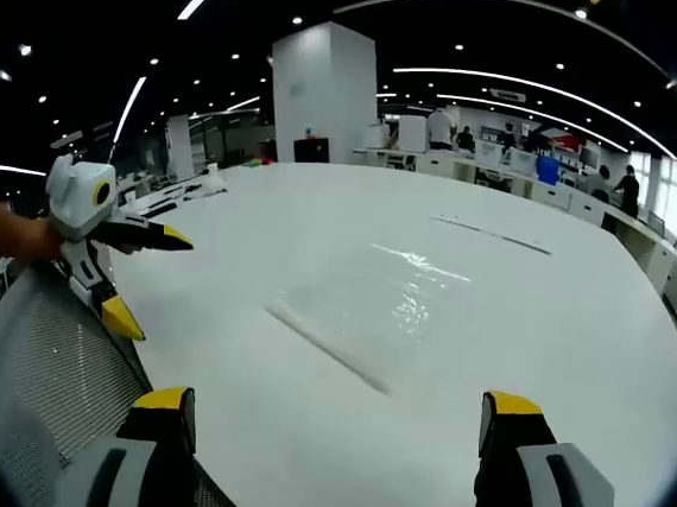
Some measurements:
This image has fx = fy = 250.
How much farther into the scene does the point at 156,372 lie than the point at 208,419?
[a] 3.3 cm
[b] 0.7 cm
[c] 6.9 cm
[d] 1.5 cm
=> a
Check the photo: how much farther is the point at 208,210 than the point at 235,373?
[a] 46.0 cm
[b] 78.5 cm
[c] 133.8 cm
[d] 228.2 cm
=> a
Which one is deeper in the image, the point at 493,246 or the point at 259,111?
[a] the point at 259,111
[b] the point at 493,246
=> a
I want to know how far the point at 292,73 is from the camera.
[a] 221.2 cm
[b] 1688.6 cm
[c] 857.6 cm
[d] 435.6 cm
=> a
